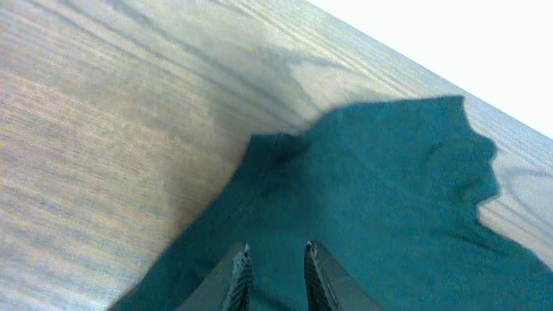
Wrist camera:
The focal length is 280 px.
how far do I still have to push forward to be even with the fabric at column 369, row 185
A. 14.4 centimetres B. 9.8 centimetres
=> A.
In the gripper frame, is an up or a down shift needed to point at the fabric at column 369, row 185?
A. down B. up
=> A.
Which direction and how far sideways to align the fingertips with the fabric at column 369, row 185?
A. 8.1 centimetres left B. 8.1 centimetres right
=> B.
